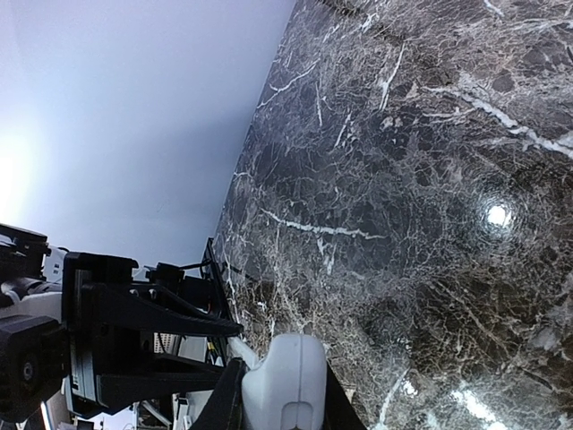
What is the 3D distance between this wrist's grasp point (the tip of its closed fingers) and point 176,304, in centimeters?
10.4

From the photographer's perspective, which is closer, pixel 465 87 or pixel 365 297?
pixel 465 87

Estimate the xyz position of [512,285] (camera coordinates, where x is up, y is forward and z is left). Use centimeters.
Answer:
(-3.5, 11.9, -11.6)

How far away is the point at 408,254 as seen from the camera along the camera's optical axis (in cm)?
19.2

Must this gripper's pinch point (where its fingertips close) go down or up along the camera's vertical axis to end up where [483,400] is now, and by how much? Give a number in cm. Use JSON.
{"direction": "down", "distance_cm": 4.2}

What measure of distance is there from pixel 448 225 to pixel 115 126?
0.702m

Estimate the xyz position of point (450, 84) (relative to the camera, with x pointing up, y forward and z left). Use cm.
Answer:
(9.3, 18.1, -12.3)

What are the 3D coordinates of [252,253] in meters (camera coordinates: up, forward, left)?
(-0.058, 0.471, 0.040)

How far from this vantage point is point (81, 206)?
25.74 inches

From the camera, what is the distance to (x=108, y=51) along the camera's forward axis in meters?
0.570

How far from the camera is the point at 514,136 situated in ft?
0.432

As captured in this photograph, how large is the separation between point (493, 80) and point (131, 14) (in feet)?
2.438

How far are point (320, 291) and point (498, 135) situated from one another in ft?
0.649

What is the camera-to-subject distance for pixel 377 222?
0.751 ft

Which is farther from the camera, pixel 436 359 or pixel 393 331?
pixel 393 331

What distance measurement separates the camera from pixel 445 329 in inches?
5.87

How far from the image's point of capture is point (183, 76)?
2.110 ft

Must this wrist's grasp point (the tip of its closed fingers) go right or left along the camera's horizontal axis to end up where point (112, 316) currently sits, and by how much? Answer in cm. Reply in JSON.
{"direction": "left", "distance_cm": 8.6}

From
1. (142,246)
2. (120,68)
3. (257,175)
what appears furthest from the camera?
(142,246)

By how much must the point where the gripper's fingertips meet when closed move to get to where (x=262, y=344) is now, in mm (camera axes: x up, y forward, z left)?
(-107, 264, 19)

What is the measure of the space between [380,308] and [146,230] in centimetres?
66.3

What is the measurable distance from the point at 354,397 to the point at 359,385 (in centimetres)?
15.5

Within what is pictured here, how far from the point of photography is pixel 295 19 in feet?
1.911

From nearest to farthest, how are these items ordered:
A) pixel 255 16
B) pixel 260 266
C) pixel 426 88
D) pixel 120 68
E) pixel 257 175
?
pixel 426 88
pixel 260 266
pixel 257 175
pixel 120 68
pixel 255 16

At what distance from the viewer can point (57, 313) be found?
14.8 cm

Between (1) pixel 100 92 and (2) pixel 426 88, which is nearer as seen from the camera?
(2) pixel 426 88

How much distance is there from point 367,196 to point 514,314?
0.154 metres
